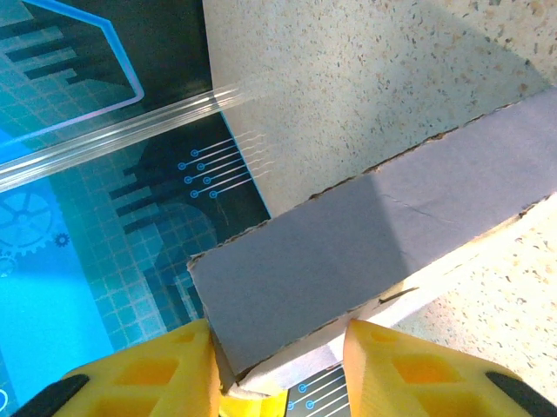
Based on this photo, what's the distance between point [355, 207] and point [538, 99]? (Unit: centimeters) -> 7.3 centimeters
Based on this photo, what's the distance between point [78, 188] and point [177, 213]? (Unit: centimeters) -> 22.4 centimeters
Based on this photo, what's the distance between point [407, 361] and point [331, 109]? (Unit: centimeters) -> 23.1 centimeters
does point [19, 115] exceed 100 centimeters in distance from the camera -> no
